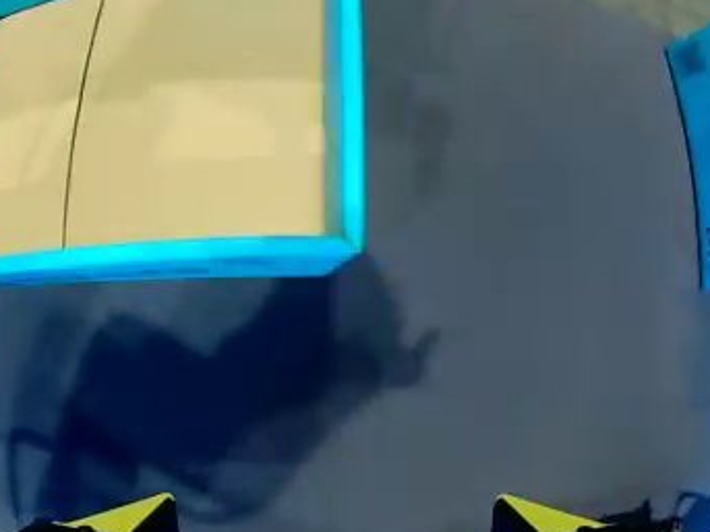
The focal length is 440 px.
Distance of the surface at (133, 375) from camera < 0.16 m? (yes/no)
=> No.
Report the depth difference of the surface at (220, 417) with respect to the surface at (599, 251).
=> -0.051 m.
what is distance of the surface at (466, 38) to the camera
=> 0.357 m.
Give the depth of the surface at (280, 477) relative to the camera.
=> 0.312 m.
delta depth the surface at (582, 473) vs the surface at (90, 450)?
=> 0.054 m.
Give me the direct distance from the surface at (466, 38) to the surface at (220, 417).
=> 0.390 m.
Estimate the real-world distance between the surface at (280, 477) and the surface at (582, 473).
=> 0.286 m.
